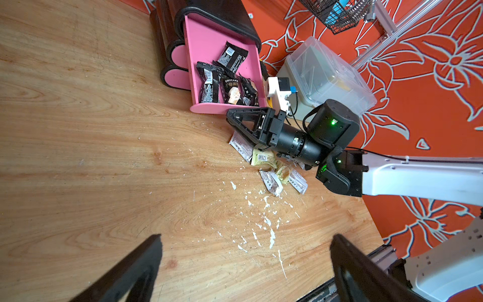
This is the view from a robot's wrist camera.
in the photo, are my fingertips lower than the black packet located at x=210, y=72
Yes.
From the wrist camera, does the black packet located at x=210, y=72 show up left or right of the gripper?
Left.
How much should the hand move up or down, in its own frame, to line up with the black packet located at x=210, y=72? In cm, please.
Up by 6.0 centimeters.
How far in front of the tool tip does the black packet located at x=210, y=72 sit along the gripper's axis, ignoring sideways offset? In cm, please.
27.3 centimeters.
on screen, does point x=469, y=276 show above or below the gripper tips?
Below.
